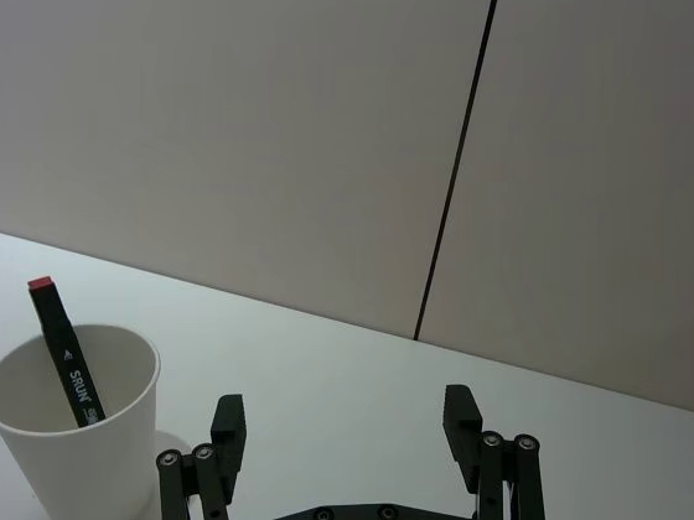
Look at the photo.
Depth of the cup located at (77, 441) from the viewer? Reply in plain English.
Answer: From the viewpoint of this photo, the cup located at (77, 441) is 23.7 cm away.
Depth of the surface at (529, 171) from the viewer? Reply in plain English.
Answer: From the viewpoint of this photo, the surface at (529, 171) is 39.5 cm away.
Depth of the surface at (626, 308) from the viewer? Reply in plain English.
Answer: From the viewpoint of this photo, the surface at (626, 308) is 42.9 cm away.
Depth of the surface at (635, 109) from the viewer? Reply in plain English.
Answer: From the viewpoint of this photo, the surface at (635, 109) is 35.4 cm away.
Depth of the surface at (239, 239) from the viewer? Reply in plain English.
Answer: From the viewpoint of this photo, the surface at (239, 239) is 50.6 cm away.
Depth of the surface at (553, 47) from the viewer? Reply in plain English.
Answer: From the viewpoint of this photo, the surface at (553, 47) is 34.9 cm away.
